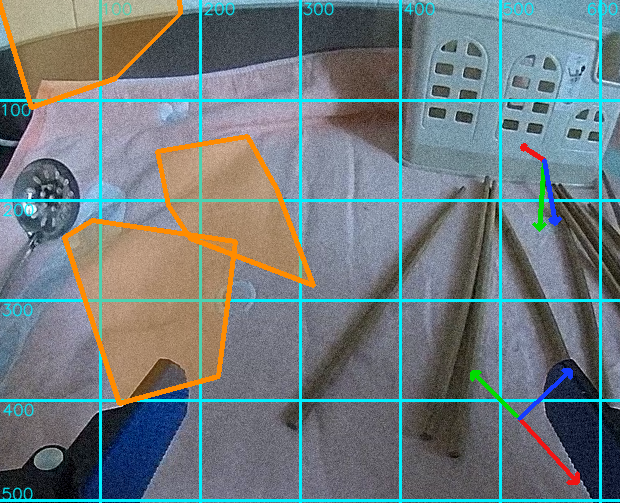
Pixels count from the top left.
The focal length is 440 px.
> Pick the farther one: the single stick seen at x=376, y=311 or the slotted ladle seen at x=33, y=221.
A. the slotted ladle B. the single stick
A.
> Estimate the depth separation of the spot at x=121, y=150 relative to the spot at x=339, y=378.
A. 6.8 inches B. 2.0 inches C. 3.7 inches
A.
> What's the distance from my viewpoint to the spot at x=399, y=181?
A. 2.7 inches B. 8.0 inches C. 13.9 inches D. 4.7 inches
C.
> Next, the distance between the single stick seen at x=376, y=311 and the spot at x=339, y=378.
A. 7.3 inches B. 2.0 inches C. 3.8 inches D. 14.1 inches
B.
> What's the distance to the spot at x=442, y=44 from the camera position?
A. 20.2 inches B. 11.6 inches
B.
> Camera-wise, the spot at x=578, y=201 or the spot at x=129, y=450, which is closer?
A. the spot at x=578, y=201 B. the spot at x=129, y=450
B.
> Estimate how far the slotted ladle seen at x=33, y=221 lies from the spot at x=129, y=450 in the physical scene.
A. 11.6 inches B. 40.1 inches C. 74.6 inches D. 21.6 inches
A.
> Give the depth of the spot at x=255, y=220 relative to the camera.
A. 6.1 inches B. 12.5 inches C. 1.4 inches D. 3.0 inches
B.
